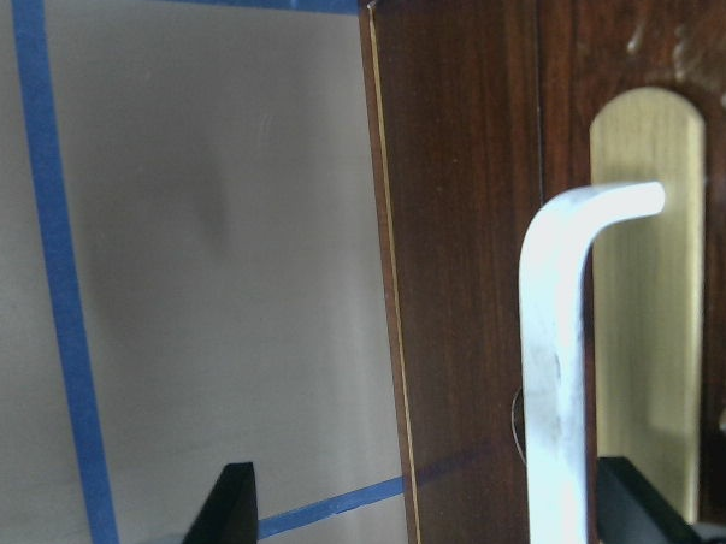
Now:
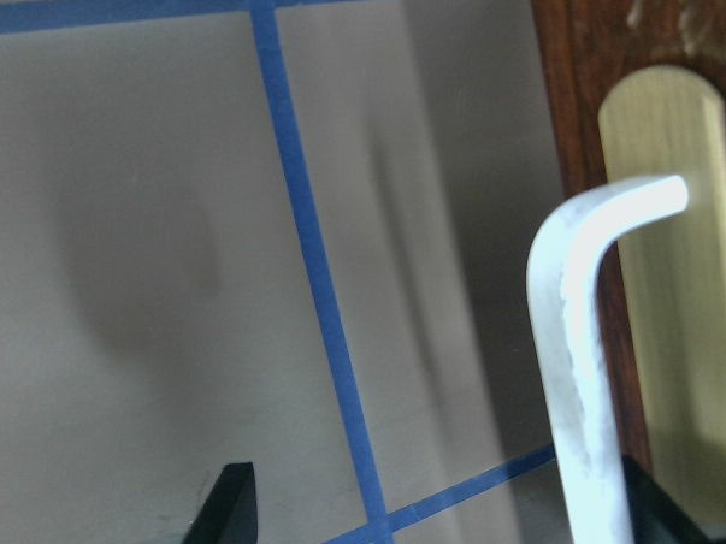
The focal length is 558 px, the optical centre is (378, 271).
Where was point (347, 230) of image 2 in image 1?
[108, 244]
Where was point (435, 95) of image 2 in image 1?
[233, 113]
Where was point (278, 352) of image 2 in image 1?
[4, 369]
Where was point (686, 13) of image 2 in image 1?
moved
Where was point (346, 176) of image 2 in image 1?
[112, 185]
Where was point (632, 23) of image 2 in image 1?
moved
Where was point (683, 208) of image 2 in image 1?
moved
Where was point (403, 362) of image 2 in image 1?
[164, 395]
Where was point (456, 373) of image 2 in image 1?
[228, 412]
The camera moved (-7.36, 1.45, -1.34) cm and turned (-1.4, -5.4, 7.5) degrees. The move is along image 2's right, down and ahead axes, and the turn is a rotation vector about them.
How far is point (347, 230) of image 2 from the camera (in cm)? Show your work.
Same point in image 1: (108, 244)
Lens distortion: small
With the camera's turn undone = (108, 244) rotated by (1.4, 5.4, -7.5) degrees = (168, 262)
Shift in x = 168 - 347 = -179 px
Pixels from centre = 168 - 378 = -210 px
Depth = (focal length · move right - pixels from centre · move ahead) / shift = (558 · (-7.36) - (-210) · (-1.34)) / (-179) = (-4106.88 - 281.4) / (-179) = -4388.28 / (-179) = 24.5 cm
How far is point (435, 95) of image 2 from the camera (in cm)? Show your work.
Same point in image 1: (233, 113)
Lens distortion: small
With the camera's turn undone = (233, 113) rotated by (1.4, 5.4, -7.5) degrees = (267, 118)
Shift in x = 267 - 435 = -168 px
Pixels from centre = 267 - 378 = -111 px
Depth = (focal length · move right - pixels from centre · move ahead) / shift = (558 · (-7.36) - (-111) · (-1.34)) / (-168) = (-4106.88 - 148.74) / (-168) = -4255.62 / (-168) = 25.3 cm
